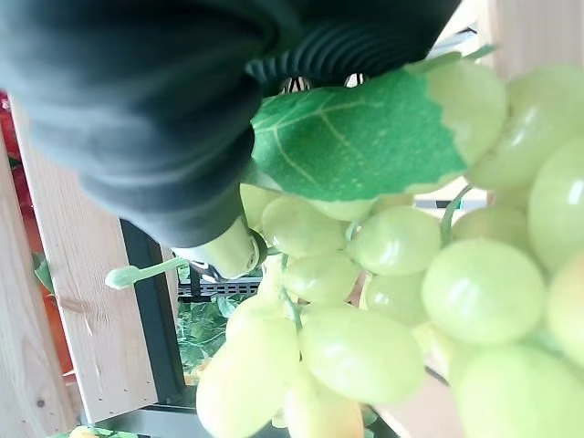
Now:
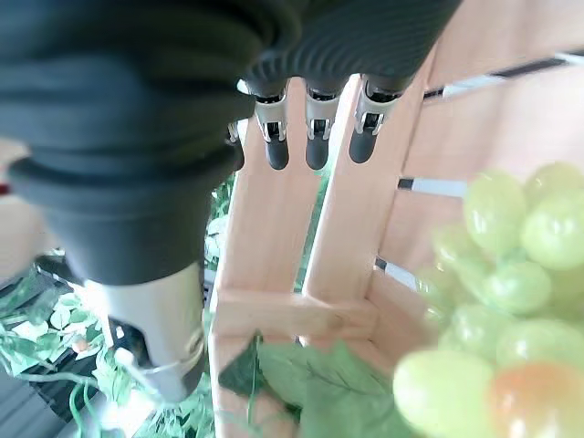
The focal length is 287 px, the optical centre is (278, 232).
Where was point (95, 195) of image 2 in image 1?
moved
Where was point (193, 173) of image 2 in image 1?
on the gripper
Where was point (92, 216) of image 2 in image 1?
moved
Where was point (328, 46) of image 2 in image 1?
on the gripper
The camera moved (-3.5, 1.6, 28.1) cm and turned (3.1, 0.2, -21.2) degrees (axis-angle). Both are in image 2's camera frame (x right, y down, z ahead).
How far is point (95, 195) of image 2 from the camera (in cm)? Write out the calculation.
In image 1: it moved, so can't triangulate
Depth ≈ 6.2 cm
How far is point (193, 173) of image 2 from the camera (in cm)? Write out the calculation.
In image 1: it moves with the camera, so can't triangulate
Depth ≈ 6.7 cm
